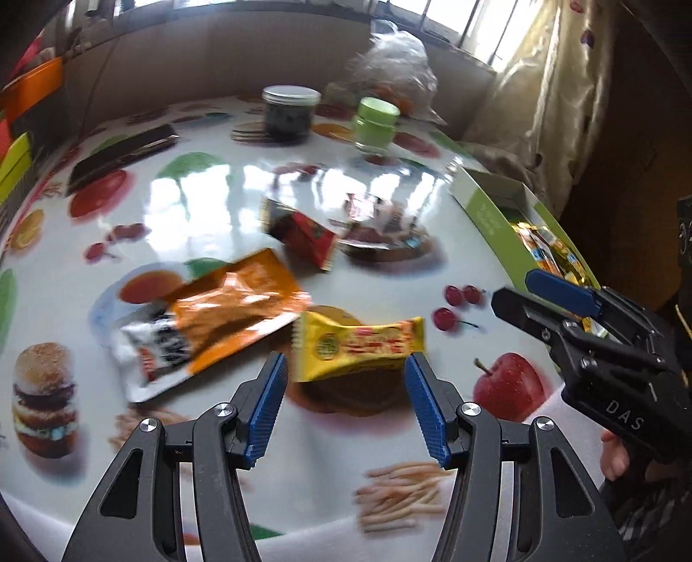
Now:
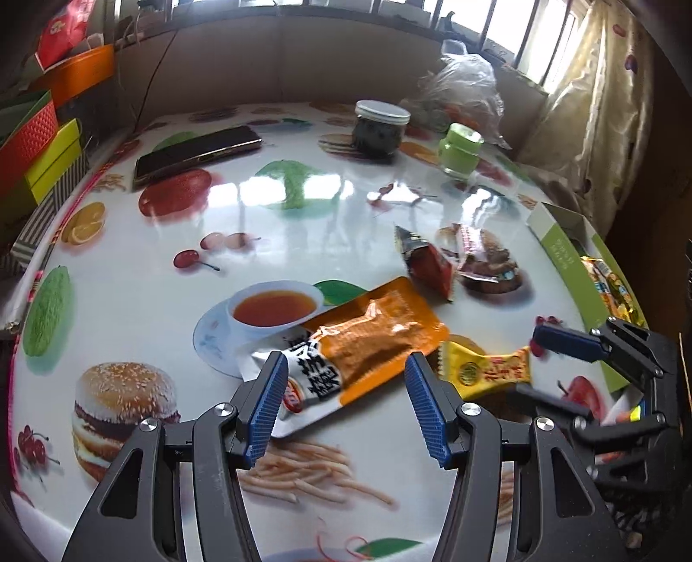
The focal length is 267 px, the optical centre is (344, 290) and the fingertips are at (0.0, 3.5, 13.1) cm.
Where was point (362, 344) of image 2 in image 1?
[212, 315]
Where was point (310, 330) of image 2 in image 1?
[169, 303]
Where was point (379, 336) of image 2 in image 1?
[229, 308]
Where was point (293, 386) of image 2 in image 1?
[149, 354]
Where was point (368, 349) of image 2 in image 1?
[217, 320]
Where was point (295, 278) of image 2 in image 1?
[172, 259]
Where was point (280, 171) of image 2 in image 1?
[185, 163]
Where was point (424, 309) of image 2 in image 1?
[287, 279]
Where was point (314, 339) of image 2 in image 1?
[170, 312]
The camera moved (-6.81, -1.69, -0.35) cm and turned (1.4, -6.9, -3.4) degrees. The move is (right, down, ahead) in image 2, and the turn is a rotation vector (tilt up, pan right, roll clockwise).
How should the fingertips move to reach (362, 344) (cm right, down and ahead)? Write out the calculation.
Match in image 1: (212, 315)
Lens distortion: too large to triangulate
Estimated depth ≈ 14.7 cm
Right of the camera = (x - centre x) × depth / focal length = (362 - 344) × 14.7 / 267 = 1.0 cm
Down from the camera = (y - centre y) × depth / focal length = (344 - 290) × 14.7 / 267 = 3.0 cm
From the fingertips = (right, down, depth) - fingertips = (1.0, 3.0, 14.7) - (0.0, 3.5, 13.1) = (1.0, -0.5, 1.6) cm
Would closing now pinch that exact spot? no
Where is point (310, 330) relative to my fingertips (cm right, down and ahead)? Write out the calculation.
Match in image 1: (169, 303)
Lens distortion: too large to triangulate
Estimated depth ≈ 14.7 cm
Right of the camera = (x - centre x) × depth / focal length = (310 - 344) × 14.7 / 267 = -1.9 cm
Down from the camera = (y - centre y) × depth / focal length = (330 - 290) × 14.7 / 267 = 2.2 cm
From the fingertips = (right, down, depth) - fingertips = (-1.9, 2.2, 14.7) - (0.0, 3.5, 13.1) = (-1.9, -1.3, 1.6) cm
Would closing now pinch that exact spot? no
